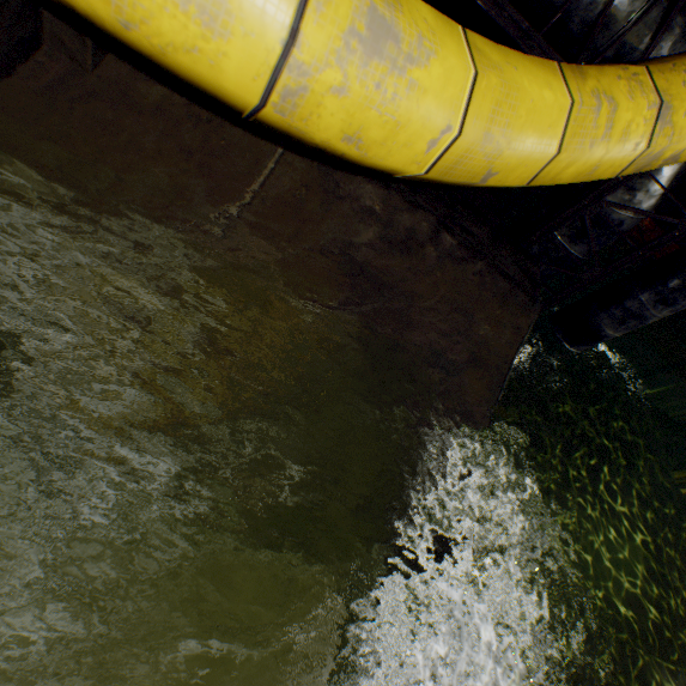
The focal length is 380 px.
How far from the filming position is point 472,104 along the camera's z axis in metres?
1.06

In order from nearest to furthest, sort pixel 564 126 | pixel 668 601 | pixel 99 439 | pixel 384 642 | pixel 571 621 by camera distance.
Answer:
pixel 99 439 → pixel 564 126 → pixel 384 642 → pixel 571 621 → pixel 668 601

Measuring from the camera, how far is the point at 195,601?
1.23m

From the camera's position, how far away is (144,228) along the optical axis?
1.33 metres

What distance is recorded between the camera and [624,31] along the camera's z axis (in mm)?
2049

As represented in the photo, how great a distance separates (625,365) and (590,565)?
638cm

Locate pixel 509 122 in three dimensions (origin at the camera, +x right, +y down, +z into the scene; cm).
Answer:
(50, -66, 115)

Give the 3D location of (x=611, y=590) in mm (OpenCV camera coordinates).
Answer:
(6773, 6265, 9874)

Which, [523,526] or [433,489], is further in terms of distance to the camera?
[523,526]

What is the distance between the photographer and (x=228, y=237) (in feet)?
4.81

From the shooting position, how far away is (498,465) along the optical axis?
9677mm

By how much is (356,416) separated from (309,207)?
881mm

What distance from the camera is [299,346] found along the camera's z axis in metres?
1.48

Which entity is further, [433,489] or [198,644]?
[433,489]

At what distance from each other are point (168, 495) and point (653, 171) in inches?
130

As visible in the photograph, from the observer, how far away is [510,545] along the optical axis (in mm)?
8695

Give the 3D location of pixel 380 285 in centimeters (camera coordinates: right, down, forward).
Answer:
(16, -26, 170)

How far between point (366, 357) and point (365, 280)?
13.3 inches

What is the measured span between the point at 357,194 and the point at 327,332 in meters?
0.62

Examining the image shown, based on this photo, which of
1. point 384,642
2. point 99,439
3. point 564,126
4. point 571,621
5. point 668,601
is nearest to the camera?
point 99,439

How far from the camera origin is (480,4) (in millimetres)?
2055

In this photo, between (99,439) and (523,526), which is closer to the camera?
(99,439)

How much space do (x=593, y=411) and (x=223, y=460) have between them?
14145 mm
